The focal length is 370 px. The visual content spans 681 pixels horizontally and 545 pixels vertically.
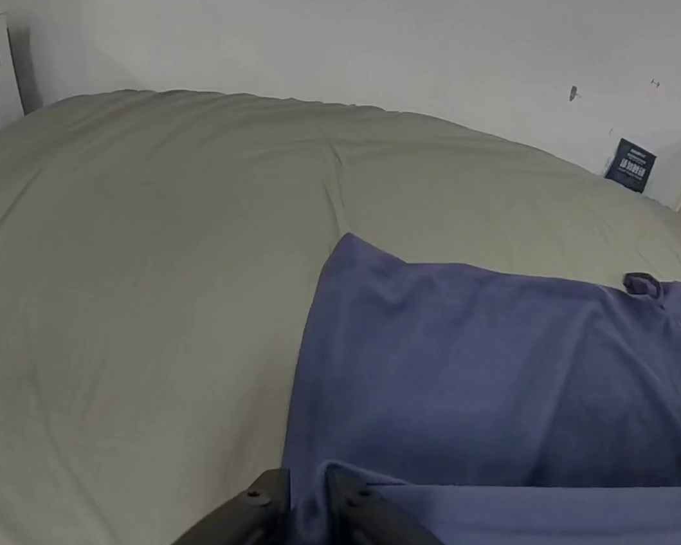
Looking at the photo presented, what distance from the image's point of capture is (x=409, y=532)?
68mm

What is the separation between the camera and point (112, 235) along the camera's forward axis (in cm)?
34.4

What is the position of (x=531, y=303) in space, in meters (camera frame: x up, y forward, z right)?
(-0.028, 0.353, 0.201)

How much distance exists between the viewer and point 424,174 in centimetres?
55.1

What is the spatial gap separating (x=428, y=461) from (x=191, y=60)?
1040 mm

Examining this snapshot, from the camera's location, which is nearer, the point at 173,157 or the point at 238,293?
the point at 238,293

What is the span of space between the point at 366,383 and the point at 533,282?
0.803 ft

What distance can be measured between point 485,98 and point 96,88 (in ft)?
3.65

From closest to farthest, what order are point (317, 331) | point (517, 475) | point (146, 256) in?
point (517, 475)
point (317, 331)
point (146, 256)

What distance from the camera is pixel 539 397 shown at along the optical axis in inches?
10.69

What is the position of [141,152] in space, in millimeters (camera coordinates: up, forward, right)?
(196, 498, -303)

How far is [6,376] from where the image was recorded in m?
0.20

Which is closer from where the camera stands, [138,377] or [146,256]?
[138,377]

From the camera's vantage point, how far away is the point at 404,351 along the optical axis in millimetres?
283

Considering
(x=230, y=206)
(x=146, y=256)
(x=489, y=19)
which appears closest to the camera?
(x=146, y=256)

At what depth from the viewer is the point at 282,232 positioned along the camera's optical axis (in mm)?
381

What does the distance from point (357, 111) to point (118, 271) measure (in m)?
0.64

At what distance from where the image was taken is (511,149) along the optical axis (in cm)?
77.5

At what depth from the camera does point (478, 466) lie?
0.22 m

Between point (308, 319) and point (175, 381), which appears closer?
point (175, 381)

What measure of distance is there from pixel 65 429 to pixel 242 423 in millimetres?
130

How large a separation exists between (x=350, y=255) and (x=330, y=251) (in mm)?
31

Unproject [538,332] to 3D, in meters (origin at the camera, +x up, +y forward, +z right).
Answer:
(-0.054, 0.327, 0.197)
